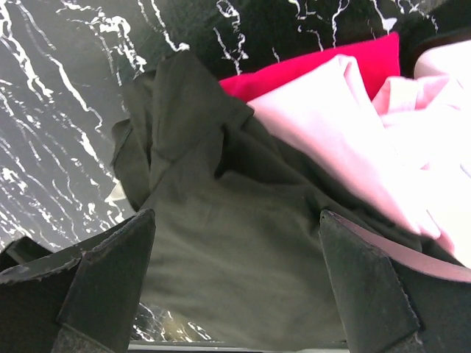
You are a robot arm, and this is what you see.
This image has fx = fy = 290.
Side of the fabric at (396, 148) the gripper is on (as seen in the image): left
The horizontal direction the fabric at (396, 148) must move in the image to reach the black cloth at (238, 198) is left.
